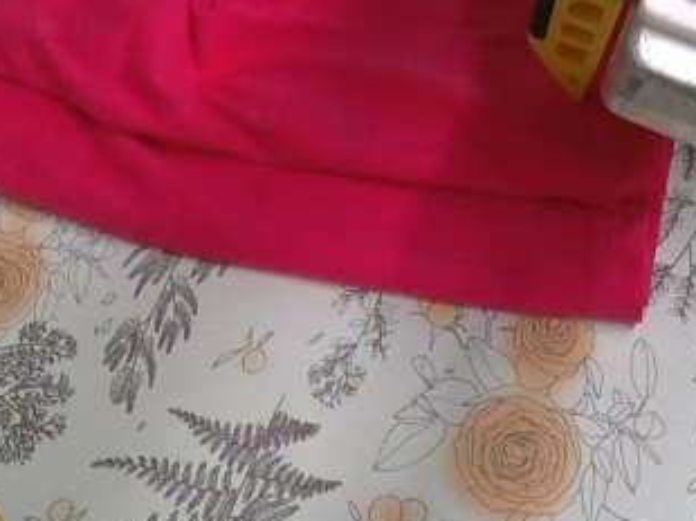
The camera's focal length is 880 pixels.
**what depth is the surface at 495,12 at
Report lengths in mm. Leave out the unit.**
347

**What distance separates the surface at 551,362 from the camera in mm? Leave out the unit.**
282

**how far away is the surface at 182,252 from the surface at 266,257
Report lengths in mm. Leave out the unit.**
31

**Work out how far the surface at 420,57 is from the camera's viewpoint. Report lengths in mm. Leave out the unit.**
335

